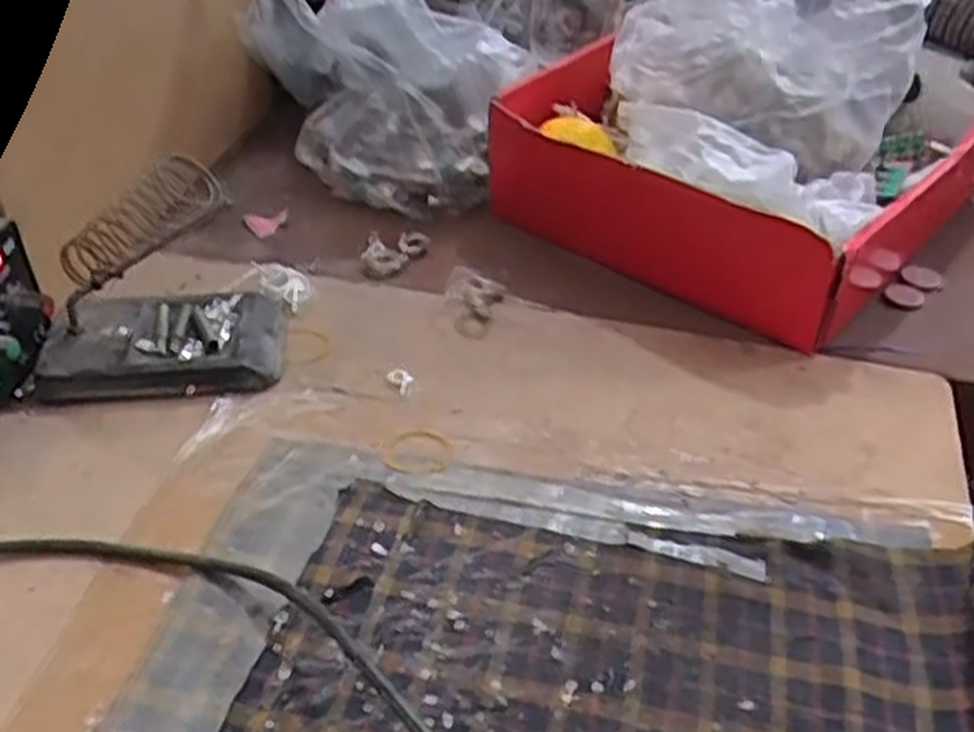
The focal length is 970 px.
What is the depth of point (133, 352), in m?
0.449
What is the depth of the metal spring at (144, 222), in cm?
43.2
